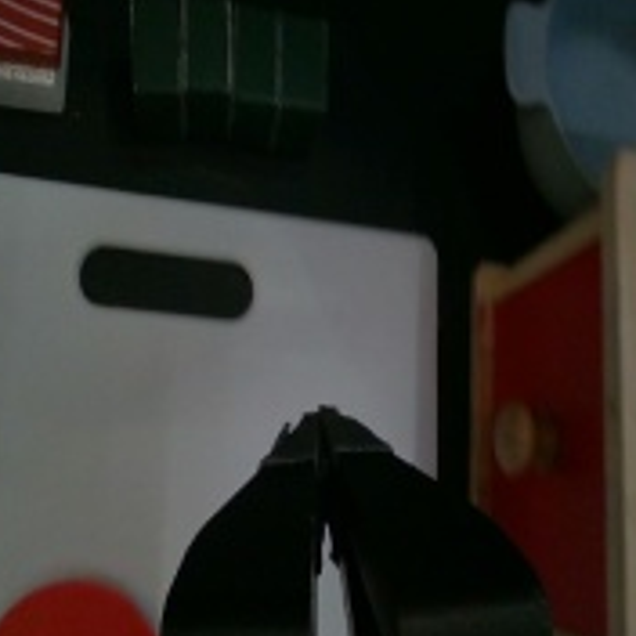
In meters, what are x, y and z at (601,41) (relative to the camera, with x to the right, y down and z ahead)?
(0.175, -0.127, 0.366)

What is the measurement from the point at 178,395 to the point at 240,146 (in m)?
0.110

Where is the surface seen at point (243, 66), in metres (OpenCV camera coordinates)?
(-0.037, -0.094, 0.288)

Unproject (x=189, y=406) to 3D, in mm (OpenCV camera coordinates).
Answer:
(-66, 34, 288)

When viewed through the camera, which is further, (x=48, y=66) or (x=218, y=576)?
(x=48, y=66)

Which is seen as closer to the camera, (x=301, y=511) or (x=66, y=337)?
(x=301, y=511)

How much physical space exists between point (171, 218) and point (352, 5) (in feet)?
0.486

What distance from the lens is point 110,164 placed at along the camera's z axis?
0.303 m

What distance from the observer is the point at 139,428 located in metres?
0.281

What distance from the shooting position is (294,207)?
0.319 metres

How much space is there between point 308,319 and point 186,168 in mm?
92

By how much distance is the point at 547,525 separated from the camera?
26.1 centimetres

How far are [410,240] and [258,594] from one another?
0.270 m

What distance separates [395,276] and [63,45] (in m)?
0.198

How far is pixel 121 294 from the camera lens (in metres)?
0.291

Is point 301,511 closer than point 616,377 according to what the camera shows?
Yes

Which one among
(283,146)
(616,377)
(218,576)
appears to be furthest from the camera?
(283,146)

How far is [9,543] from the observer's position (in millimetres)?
258

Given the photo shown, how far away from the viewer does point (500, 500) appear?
0.299 m

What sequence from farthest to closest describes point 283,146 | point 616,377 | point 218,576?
point 283,146 > point 616,377 > point 218,576

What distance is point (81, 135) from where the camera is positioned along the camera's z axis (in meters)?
0.303

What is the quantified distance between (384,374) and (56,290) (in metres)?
0.176

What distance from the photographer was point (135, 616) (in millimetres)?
262
